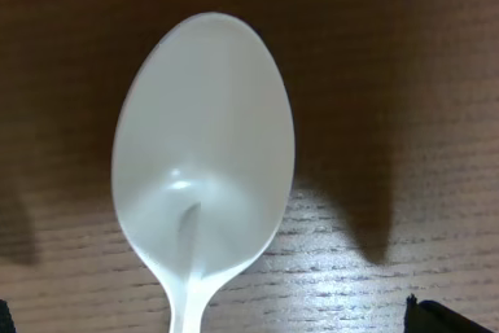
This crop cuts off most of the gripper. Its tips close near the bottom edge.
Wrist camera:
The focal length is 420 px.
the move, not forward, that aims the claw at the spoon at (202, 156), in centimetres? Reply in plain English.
In its own frame, the gripper should go toward the spoon at (202, 156) by 0.1 cm right and 3.5 cm up.
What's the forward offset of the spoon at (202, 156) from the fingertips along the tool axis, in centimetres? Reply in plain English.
To be level with the spoon at (202, 156), the gripper must still advance 1.4 cm.
